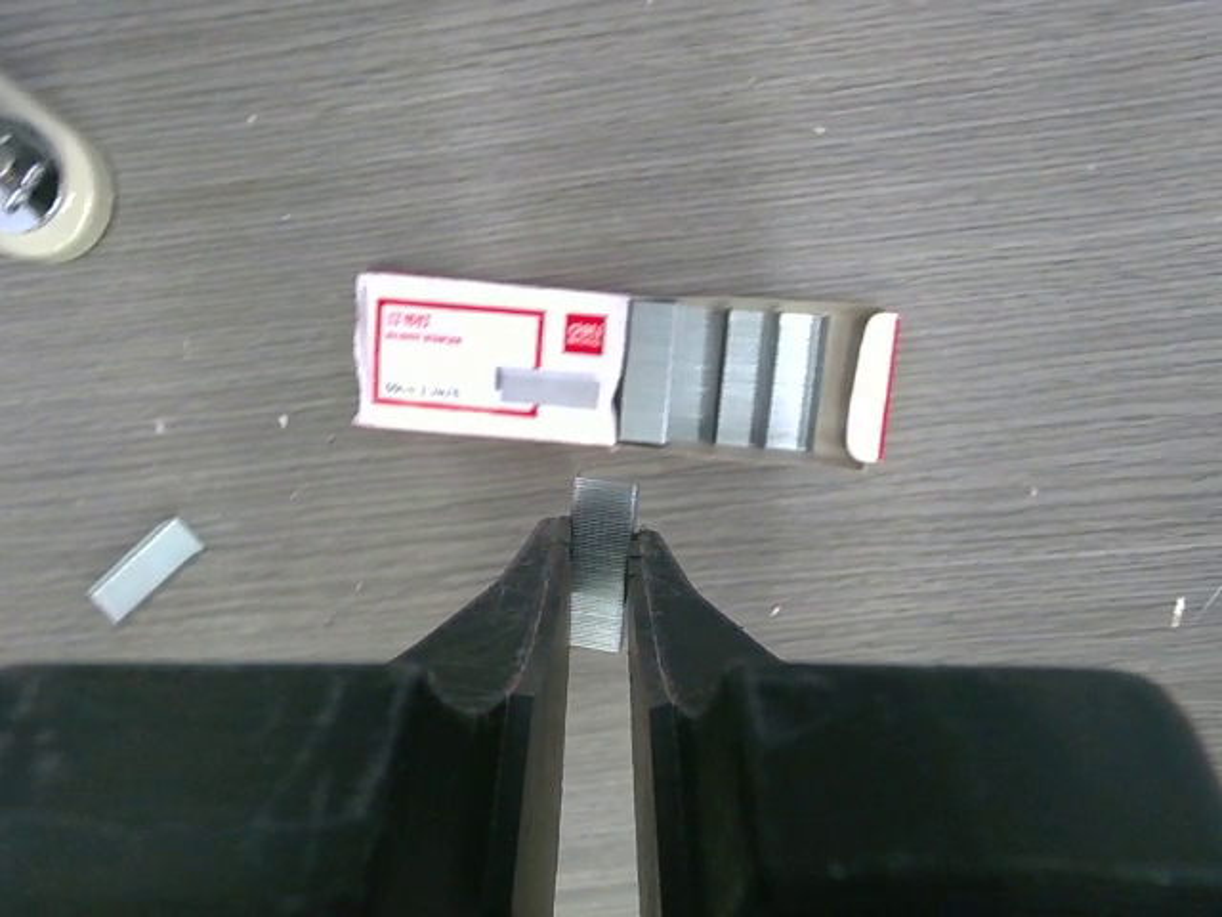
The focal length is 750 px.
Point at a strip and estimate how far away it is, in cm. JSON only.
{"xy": [604, 505], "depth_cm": 14.7}
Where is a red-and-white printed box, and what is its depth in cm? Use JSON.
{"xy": [451, 352], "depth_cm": 18.6}
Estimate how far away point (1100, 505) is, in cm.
20.0
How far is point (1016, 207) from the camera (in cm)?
19.0
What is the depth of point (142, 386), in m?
0.20
